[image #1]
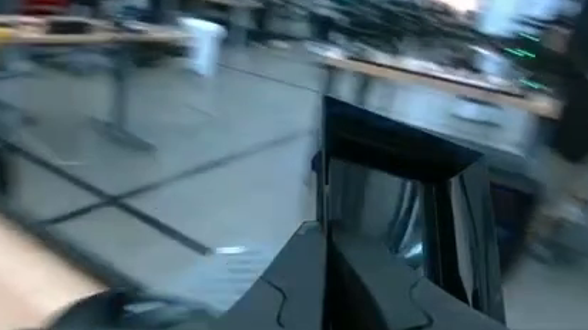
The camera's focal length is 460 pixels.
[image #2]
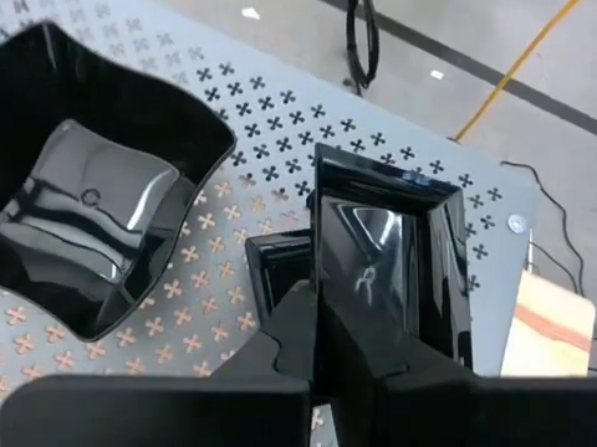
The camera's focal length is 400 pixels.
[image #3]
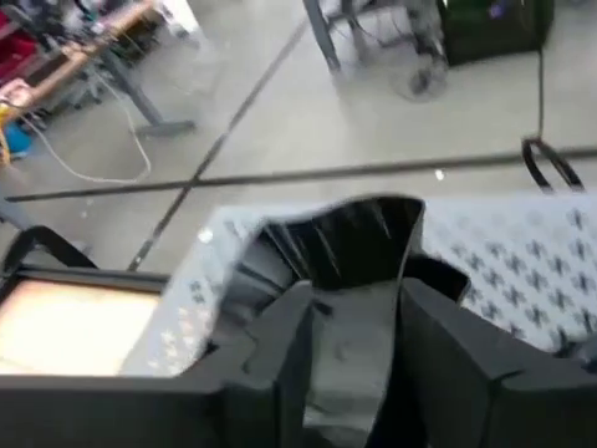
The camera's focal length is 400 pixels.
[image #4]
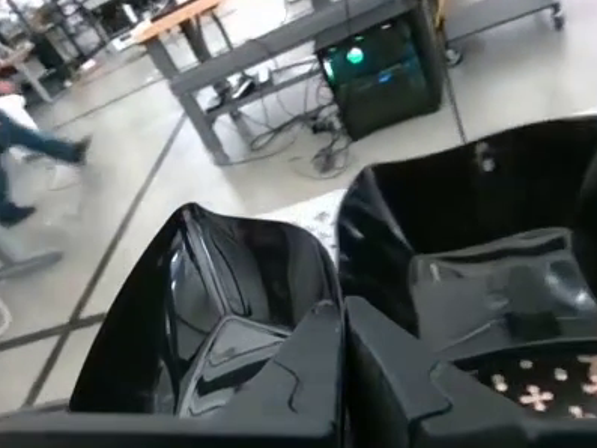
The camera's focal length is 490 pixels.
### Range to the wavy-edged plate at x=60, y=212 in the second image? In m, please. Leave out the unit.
0.15

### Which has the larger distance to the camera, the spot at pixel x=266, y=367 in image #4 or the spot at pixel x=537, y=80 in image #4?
spot at pixel x=537, y=80 in image #4

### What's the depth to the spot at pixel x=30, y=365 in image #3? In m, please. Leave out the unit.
0.50

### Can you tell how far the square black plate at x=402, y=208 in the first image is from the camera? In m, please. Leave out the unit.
0.13

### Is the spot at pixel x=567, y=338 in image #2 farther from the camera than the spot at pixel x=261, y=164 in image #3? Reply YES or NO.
NO.

